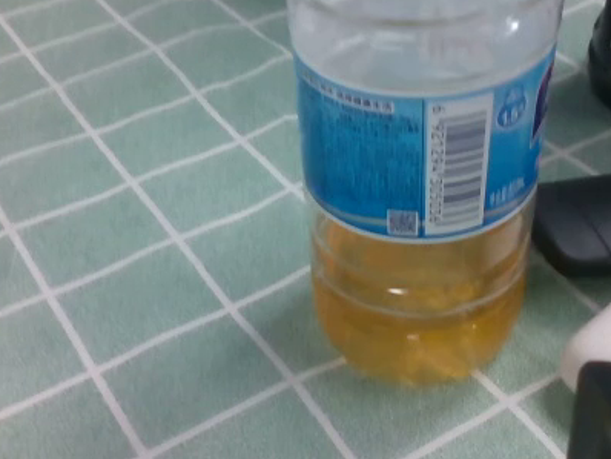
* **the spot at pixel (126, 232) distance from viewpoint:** 333 millimetres.
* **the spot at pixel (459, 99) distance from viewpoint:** 205 millimetres.
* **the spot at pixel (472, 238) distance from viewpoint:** 235 millimetres.
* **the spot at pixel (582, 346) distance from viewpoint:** 256 millimetres.
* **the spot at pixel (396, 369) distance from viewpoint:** 268 millimetres.
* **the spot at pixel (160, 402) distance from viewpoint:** 274 millimetres.
